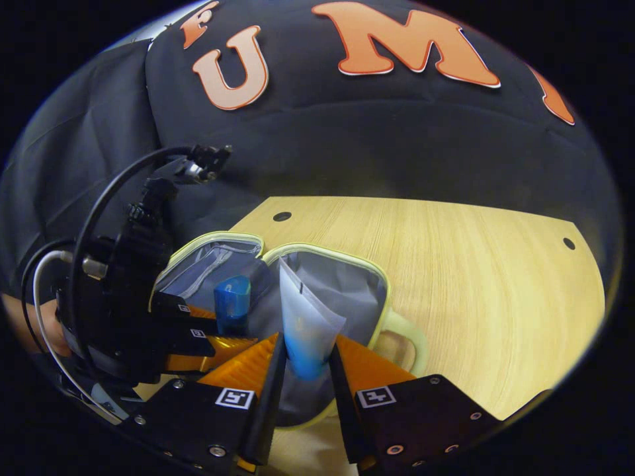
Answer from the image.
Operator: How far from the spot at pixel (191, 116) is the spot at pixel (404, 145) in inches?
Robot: ~24.5 inches
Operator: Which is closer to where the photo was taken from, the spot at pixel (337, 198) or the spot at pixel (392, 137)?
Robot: The spot at pixel (392, 137)
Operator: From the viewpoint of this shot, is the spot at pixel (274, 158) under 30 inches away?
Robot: Yes
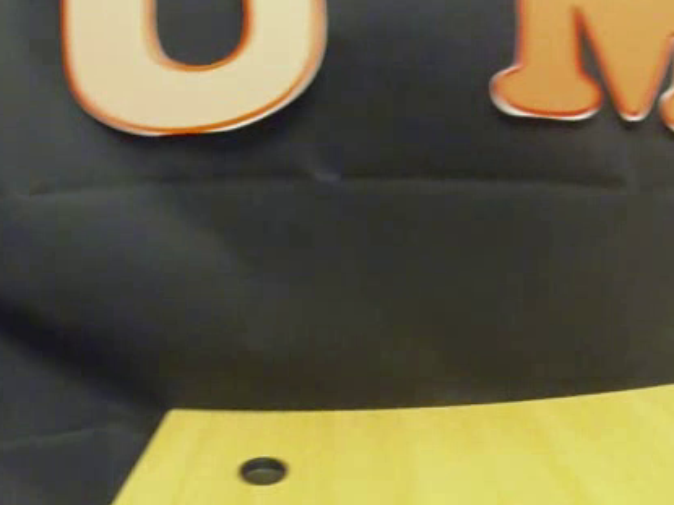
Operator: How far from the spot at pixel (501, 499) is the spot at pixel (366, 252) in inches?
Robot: ~13.2 inches
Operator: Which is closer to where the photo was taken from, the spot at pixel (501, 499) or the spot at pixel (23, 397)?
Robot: The spot at pixel (501, 499)
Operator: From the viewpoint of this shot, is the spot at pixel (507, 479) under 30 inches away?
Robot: Yes
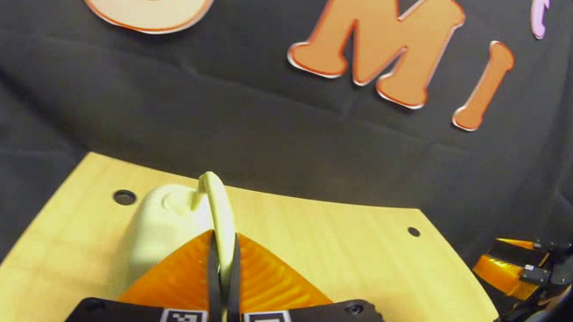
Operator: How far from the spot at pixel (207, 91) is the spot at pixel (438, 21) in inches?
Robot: ~22.3 inches
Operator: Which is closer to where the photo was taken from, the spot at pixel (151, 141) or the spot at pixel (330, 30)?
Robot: The spot at pixel (330, 30)
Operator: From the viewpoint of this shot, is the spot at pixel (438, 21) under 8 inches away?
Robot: No
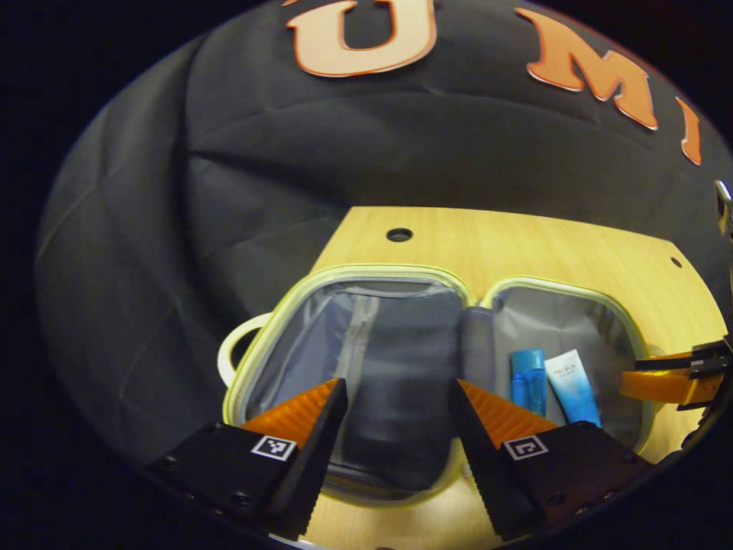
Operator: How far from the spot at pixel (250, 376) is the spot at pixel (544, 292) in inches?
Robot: ~14.8 inches
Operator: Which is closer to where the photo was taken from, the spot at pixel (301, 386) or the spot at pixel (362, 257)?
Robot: The spot at pixel (301, 386)
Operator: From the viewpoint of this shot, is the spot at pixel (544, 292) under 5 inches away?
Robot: No
